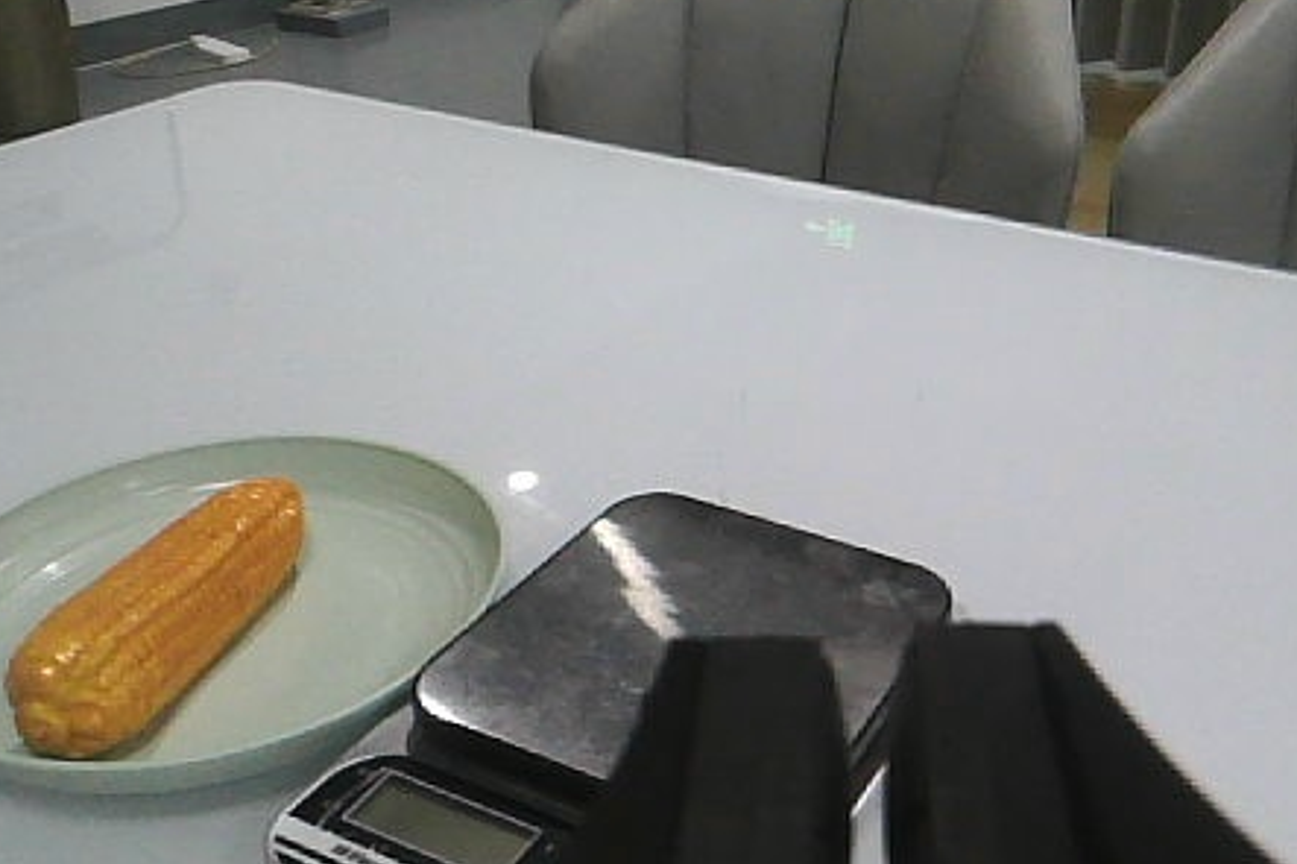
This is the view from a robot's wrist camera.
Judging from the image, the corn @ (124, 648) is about 5.0 inches long.
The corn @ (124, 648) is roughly 1.7 inches across.
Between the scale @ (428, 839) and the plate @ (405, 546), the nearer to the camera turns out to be the scale.
